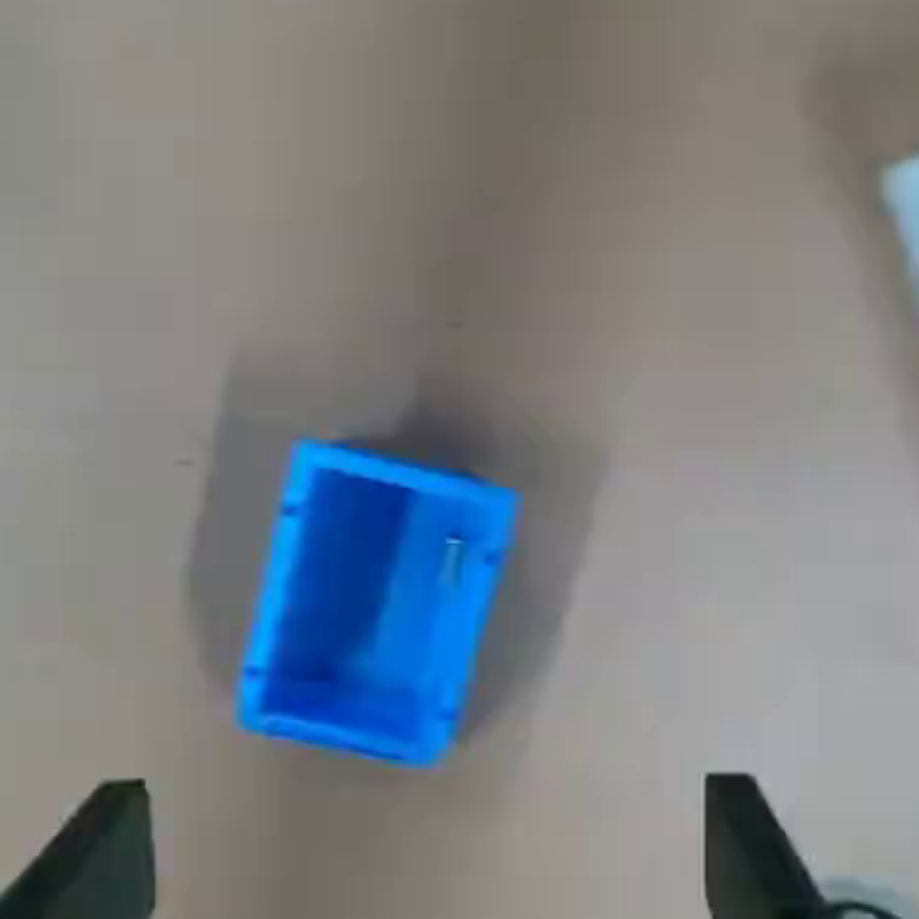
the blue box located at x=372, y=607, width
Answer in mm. Best guess: 117 mm.
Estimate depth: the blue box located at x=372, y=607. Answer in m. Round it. Somewhere near 0.55 m.
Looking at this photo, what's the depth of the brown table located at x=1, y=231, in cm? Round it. The brown table located at x=1, y=231 sits about 51 cm away.
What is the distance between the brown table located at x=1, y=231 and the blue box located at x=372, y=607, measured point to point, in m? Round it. Around 0.29 m, point to point.
